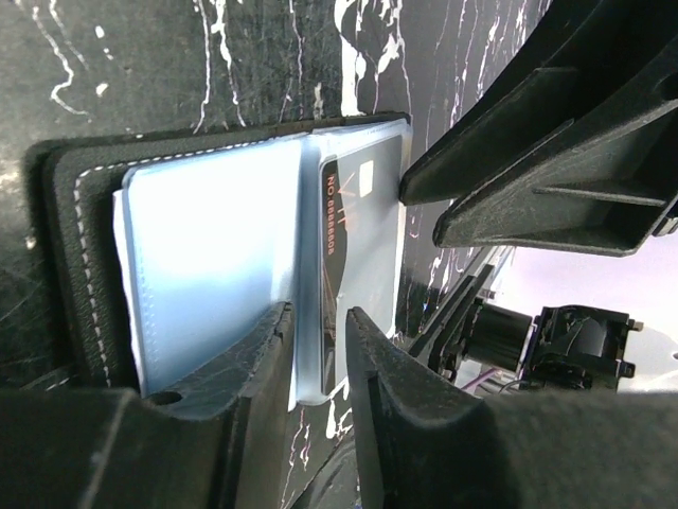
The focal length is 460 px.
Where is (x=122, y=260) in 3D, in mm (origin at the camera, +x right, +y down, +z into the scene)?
(-41, 1, 85)

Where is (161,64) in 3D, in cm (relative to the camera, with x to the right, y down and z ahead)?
(-3.5, -3.7, 8.9)

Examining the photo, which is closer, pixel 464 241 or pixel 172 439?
pixel 172 439

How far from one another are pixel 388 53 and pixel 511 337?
34.8 cm

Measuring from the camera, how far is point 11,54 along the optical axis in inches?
2.59

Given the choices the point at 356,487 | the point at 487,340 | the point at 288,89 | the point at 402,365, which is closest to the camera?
the point at 402,365

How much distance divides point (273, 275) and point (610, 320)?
1.282 ft

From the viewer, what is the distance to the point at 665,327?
658mm

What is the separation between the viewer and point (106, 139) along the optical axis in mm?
83

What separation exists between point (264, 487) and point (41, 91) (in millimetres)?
82

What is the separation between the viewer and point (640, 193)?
16.2cm

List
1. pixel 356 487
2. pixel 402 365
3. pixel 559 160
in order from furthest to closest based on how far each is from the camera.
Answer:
1. pixel 356 487
2. pixel 559 160
3. pixel 402 365

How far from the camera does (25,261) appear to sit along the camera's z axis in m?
0.075

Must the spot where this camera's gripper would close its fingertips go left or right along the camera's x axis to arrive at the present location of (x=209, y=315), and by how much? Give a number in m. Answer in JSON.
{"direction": "left", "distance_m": 0.024}

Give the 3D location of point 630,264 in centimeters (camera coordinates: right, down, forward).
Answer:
(41.1, 1.4, 65.3)

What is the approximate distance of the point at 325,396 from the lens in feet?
0.532

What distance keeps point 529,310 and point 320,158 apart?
70.9 cm

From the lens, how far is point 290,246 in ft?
0.433

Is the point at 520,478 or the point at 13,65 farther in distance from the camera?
the point at 13,65

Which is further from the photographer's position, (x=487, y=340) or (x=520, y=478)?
(x=487, y=340)

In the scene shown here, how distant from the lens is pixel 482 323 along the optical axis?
1.518ft

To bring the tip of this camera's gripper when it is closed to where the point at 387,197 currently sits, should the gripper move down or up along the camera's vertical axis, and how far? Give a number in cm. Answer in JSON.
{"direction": "up", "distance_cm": 4.0}

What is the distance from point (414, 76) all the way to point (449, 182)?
5.6 centimetres

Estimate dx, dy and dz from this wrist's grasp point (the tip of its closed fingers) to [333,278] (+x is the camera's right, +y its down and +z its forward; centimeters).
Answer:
(0.5, -1.1, 0.0)

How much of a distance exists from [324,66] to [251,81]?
0.116ft

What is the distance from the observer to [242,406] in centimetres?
7.0

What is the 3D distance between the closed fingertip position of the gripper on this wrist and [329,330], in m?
0.010
